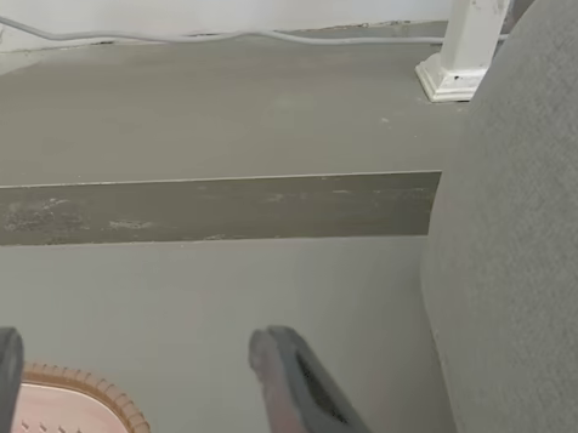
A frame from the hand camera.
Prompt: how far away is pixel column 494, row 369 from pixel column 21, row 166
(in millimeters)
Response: 470

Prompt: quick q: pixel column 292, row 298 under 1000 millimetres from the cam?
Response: yes

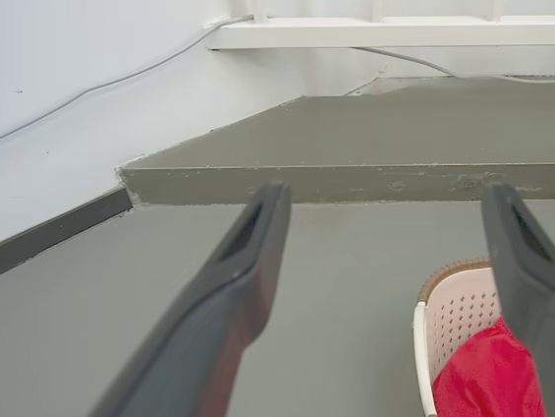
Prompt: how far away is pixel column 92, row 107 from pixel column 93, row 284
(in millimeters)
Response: 260

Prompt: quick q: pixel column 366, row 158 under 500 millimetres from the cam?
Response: no

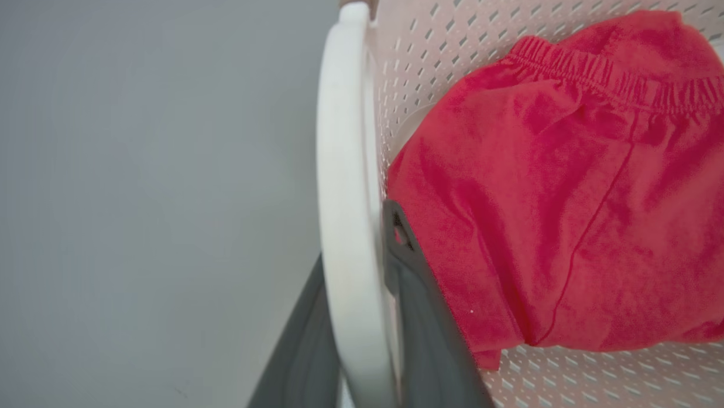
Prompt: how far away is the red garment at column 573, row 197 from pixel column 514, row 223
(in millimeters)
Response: 30

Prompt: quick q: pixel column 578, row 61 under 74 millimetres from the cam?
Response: no

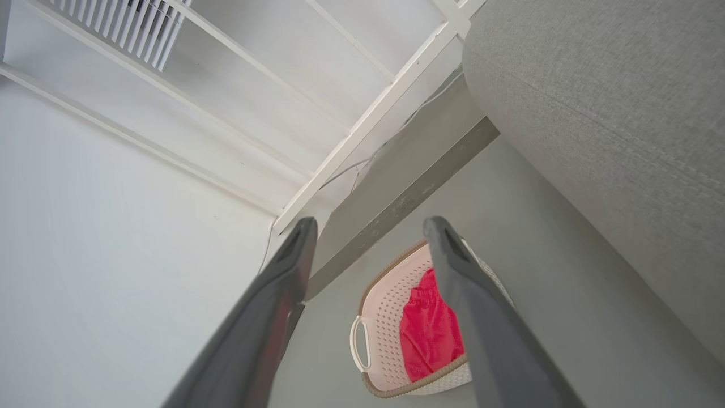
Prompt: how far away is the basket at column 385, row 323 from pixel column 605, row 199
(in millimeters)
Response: 481

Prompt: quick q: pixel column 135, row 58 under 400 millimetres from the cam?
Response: no

